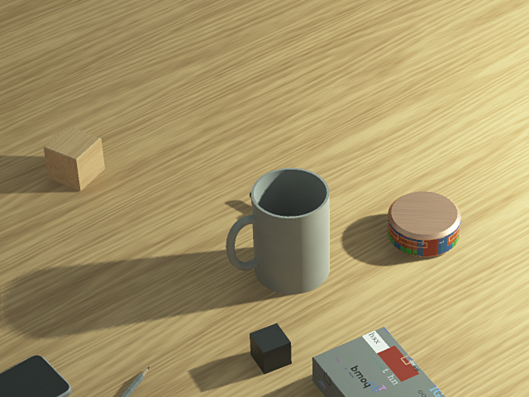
What's the depth of the block at 270,348 in this frame?
1. 7.23 m 2. 1.66 m 3. 0.79 m 4. 3.46 m
Answer: 2. 1.66 m
Tell me the distance from the viewpoint to the cube at 74,158.
1. 1.88 m 2. 3.04 m
Answer: 1. 1.88 m
Depth estimate for the mug at 287,240, please.
1. 3.55 m 2. 15.25 m 3. 7.36 m 4. 1.71 m
Answer: 4. 1.71 m
